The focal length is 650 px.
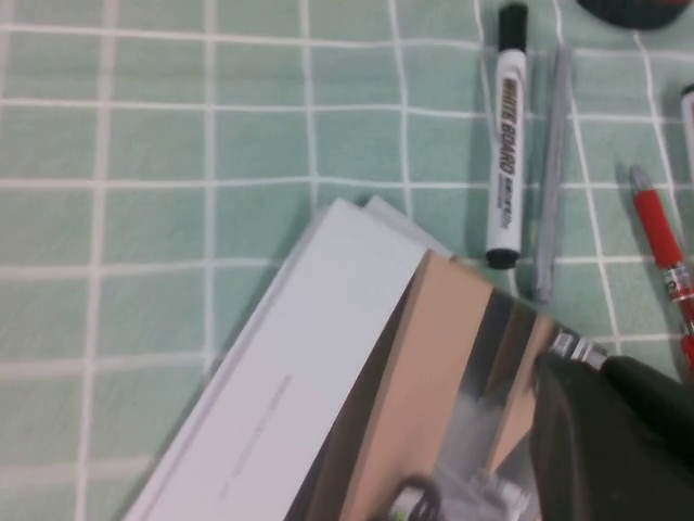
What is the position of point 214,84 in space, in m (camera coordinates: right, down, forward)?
(-0.063, -0.093, 0.332)

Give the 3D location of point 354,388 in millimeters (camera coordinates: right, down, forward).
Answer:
(6, 50, 278)

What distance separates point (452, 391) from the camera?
28.5cm

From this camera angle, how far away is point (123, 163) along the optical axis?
31.1cm

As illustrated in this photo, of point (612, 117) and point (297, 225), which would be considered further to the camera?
point (612, 117)

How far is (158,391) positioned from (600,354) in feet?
0.639

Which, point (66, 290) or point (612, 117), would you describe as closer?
point (66, 290)

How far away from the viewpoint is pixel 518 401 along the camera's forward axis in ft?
0.950

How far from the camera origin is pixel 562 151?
341mm

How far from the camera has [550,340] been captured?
29.4cm

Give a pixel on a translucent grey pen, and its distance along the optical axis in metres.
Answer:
[552,174], 0.334 metres

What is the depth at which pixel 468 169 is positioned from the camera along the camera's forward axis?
0.337 meters

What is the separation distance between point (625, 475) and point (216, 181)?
0.266 metres

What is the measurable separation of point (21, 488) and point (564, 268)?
26.0 centimetres

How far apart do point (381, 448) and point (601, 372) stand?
179mm

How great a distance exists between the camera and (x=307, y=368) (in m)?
0.278

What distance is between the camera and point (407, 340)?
28.3 centimetres
